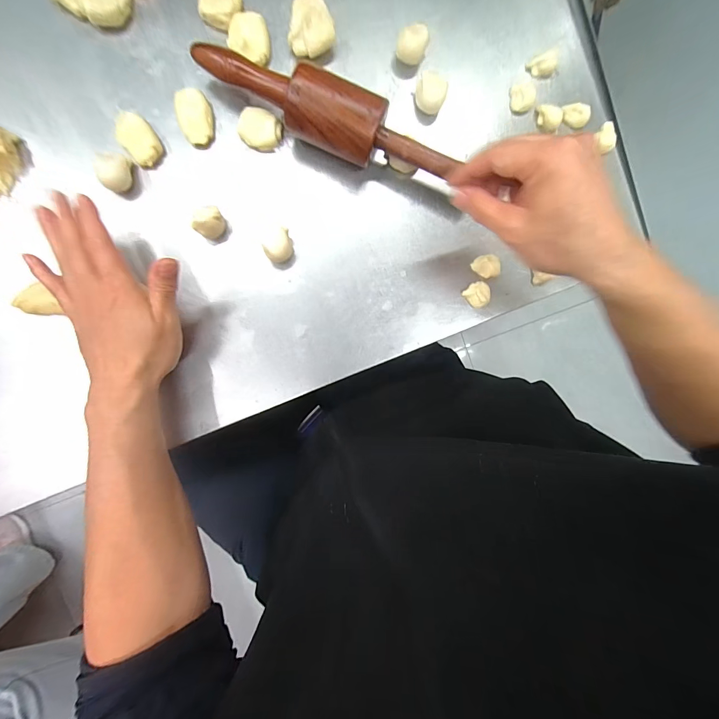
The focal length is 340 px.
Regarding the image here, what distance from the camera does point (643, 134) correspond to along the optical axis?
129.5 centimetres

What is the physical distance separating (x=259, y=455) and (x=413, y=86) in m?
0.485

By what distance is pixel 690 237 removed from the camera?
129.8 centimetres

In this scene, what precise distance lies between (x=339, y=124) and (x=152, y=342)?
262mm

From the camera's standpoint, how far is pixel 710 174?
1166 mm

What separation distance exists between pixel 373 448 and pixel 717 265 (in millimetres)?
1622

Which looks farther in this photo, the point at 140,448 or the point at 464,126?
the point at 464,126

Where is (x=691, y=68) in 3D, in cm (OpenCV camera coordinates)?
(103.1, -90.4, 107.1)

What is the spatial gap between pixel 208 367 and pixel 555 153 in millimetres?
361

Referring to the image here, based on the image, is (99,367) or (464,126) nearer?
(99,367)

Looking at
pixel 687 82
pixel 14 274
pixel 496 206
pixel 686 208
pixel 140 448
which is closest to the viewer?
pixel 496 206

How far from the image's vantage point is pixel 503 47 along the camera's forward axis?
0.384 m

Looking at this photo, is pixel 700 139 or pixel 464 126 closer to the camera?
pixel 464 126

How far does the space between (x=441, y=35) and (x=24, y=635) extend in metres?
1.657

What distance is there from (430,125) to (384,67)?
0.077 metres

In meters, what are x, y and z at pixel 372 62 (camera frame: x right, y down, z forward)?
(0.014, -0.324, 0.376)

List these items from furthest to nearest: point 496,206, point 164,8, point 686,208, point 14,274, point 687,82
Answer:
point 686,208 → point 687,82 → point 14,274 → point 164,8 → point 496,206

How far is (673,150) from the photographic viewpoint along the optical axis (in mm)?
1229

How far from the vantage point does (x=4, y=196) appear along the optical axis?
353mm

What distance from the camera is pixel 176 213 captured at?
1.273 feet

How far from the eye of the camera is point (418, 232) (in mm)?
386

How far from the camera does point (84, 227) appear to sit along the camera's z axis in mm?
304

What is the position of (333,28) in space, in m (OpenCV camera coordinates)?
(-0.027, -0.337, 0.351)
